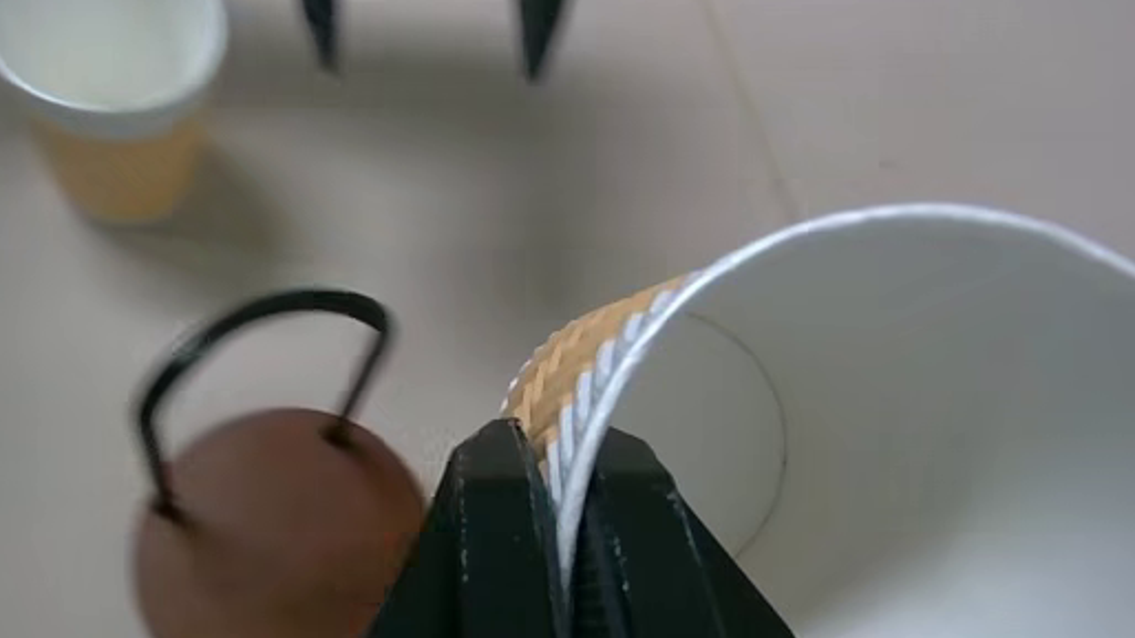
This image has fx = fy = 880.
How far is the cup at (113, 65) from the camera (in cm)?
28.7
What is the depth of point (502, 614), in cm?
6.3
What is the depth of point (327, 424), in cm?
32.4
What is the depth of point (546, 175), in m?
0.405
